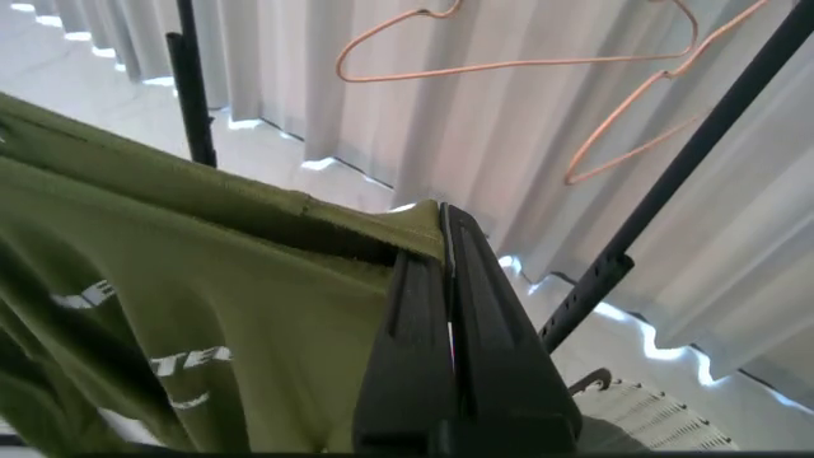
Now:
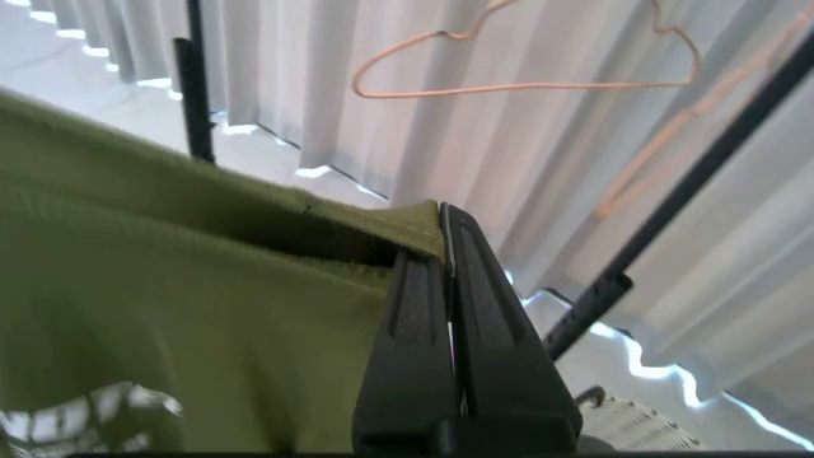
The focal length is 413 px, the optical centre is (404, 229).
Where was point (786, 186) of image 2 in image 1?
[801, 158]
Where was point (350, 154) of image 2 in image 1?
[354, 144]
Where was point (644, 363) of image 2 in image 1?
[657, 345]
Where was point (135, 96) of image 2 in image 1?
[142, 95]
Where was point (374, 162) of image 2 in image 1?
[379, 151]
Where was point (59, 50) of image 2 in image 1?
[65, 52]
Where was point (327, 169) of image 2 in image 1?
[332, 161]
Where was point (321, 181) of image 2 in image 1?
[326, 173]
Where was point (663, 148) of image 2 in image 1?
[670, 124]
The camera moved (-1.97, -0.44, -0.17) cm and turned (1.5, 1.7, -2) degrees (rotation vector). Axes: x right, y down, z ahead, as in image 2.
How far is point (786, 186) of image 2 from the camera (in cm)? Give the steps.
Same point in image 1: (801, 158)
Lens distortion: small
With the camera's turn undone = (801, 158) rotated by (-1.5, -1.7, 2) degrees = (779, 184)
Disparity in x = 779 - 786 = -7 px, too small to triangulate
Depth ~ 92.9 cm
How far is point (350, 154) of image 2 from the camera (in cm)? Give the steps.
Same point in image 1: (354, 144)
Lens distortion: small
With the camera's turn undone = (354, 144) rotated by (-1.5, -1.7, 2) degrees = (345, 153)
Disparity in x = 345 - 350 = -5 px, too small to triangulate
Depth ~ 157.7 cm
